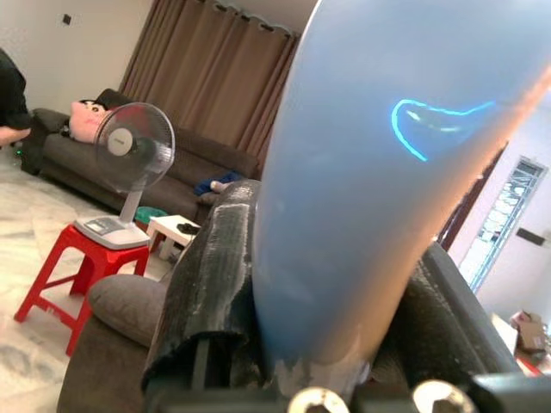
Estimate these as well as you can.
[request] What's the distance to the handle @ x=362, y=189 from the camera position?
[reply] 5.7 cm
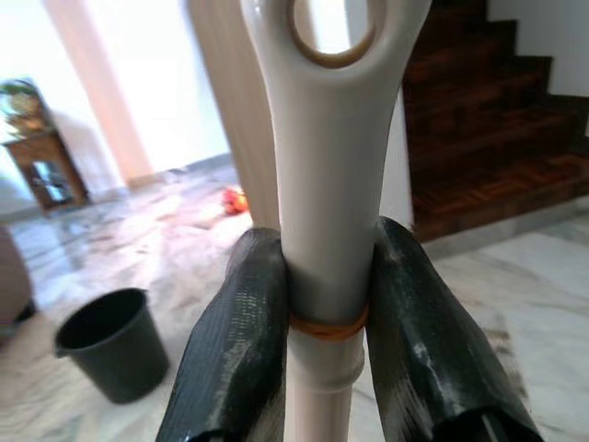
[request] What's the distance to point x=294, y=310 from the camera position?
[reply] 8.6 cm
